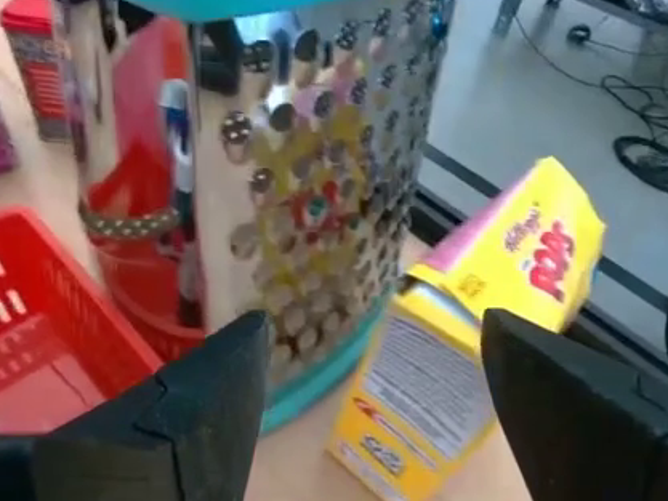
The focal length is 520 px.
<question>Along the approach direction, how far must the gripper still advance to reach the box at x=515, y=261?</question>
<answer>Close to 2.1 centimetres.</answer>
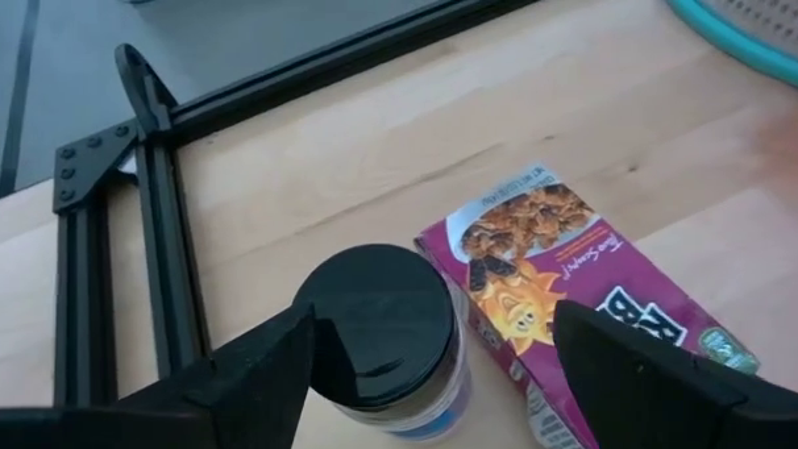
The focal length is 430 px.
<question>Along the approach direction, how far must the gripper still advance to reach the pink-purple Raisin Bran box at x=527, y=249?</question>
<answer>Close to 8.0 centimetres.</answer>
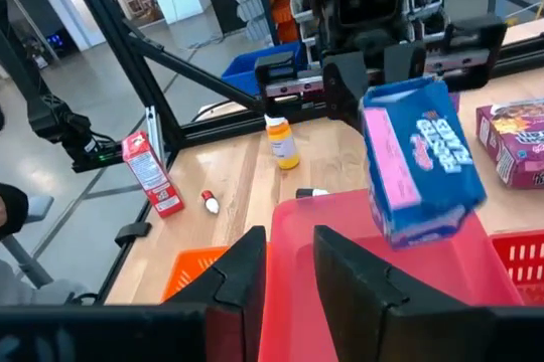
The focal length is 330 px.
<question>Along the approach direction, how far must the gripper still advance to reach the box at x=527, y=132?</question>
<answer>Close to 25.8 centimetres.</answer>
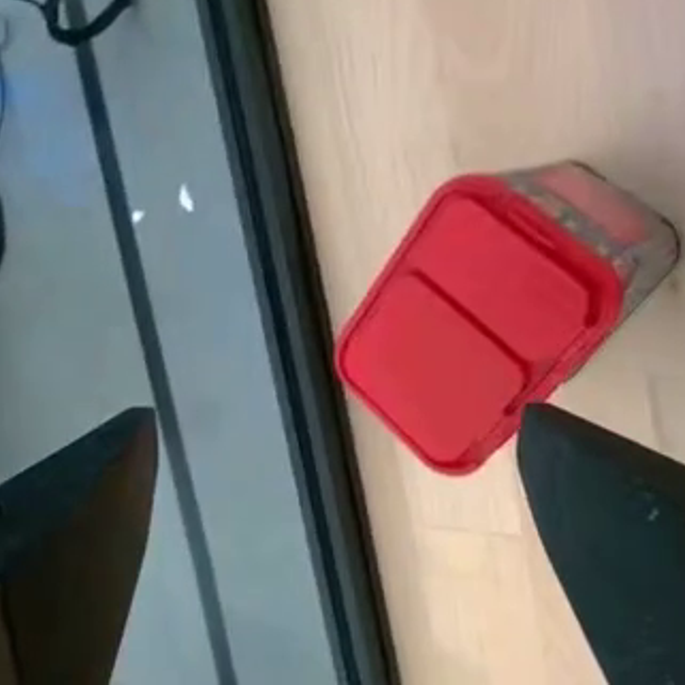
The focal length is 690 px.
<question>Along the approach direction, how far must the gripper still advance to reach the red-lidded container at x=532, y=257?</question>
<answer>Close to 4.5 centimetres.</answer>
